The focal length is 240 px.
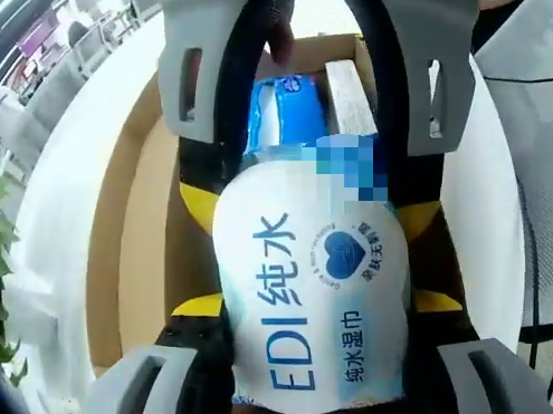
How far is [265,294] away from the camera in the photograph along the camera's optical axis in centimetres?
8.2

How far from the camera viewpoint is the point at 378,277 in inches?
2.96

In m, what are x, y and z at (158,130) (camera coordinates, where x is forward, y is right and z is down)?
(0.269, -0.157, -0.095)

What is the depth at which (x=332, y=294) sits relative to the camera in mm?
76

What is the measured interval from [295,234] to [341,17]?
478 millimetres

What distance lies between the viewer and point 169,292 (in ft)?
0.396

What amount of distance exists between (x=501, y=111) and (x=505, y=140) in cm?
6.7

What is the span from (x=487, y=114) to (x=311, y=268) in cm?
32.3

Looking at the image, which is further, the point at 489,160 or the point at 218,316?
the point at 489,160

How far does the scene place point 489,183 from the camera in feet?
0.571

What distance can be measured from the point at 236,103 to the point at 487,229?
23.9 centimetres

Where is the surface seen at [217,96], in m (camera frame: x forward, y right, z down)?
(0.069, -0.020, -0.035)

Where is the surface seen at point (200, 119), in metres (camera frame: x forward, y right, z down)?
(0.075, -0.027, -0.029)

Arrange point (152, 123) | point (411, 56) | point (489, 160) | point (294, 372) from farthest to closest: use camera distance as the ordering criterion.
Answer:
point (152, 123), point (489, 160), point (294, 372), point (411, 56)

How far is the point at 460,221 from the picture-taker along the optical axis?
0.564 ft

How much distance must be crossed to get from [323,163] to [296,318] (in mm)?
58

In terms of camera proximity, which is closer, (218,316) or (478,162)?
(218,316)

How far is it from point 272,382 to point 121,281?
0.206 metres

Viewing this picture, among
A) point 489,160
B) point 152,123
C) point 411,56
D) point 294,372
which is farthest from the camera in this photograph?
point 152,123

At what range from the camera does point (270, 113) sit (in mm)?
184

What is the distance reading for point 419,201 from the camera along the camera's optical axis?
82 millimetres

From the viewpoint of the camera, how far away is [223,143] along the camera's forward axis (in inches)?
3.28

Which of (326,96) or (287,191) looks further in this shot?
(326,96)
